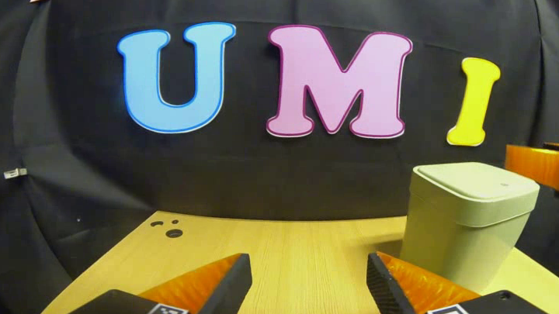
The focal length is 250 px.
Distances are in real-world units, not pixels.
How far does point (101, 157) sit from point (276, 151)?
1.863 ft

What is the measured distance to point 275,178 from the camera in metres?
0.68

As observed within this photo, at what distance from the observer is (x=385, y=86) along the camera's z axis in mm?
558

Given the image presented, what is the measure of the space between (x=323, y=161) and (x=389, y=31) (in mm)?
431

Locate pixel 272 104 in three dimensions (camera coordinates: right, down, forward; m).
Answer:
(-0.020, -0.146, 0.595)

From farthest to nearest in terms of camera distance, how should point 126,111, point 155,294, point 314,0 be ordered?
point 126,111
point 314,0
point 155,294

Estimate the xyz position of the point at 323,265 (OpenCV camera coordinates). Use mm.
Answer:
(98, 298, 539)

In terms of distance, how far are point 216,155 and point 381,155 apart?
44.6 centimetres

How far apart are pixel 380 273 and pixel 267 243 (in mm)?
561

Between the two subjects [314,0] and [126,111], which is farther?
[126,111]

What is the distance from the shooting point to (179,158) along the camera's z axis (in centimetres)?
65.9

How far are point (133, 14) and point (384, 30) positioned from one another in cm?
70.1

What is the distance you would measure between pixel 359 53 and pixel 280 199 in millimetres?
497

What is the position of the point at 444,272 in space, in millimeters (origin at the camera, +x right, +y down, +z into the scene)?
(245, 208, 281)

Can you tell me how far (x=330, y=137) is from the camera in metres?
0.62

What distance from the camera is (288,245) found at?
63.2cm

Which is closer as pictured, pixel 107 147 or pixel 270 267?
pixel 270 267

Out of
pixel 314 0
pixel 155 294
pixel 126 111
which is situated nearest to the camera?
pixel 155 294

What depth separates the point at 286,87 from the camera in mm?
577

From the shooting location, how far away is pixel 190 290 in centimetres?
10.3

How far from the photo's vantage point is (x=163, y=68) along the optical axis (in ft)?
1.84

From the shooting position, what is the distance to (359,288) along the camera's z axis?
443 millimetres

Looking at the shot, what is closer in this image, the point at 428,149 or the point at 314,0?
the point at 314,0
